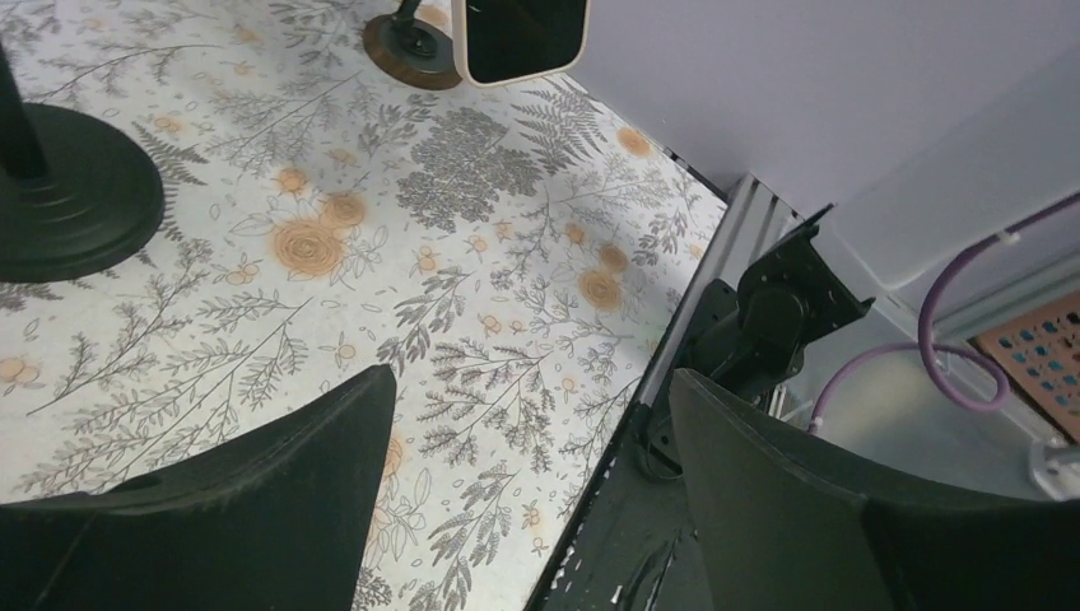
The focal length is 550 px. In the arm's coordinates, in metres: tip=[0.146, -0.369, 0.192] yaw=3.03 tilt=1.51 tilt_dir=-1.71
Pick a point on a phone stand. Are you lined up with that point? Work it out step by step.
Phone stand: at (406, 45)
Where the gripper would land if lowered vertically: (385, 533)
Error right in the picture: about -0.056 m, after correcting for the viewing angle (in raw pixels, the point is right of the landing spot)
Error up in the picture: about 0.398 m
Picture right, in the arm's axes = (cos(yaw), sin(yaw)) = (cos(3.03), sin(3.03)) = (-0.994, 0.111)
Picture up, in the arm's axes = (-sin(yaw), cos(yaw)) = (-0.111, -0.994)
Move = error right * picture right + error up * picture up = -0.056 * (-0.994, 0.111) + 0.398 * (-0.111, -0.994) = (0.011, -0.402) m
New position = tip + move = (0.146, -0.369) + (0.011, -0.402) = (0.157, -0.771) m
Length of the move = sqrt(0.011^2 + (-0.402)^2) = 0.402 m
Lined up (within 0.02 m)? 0.402 >= 0.02, so no
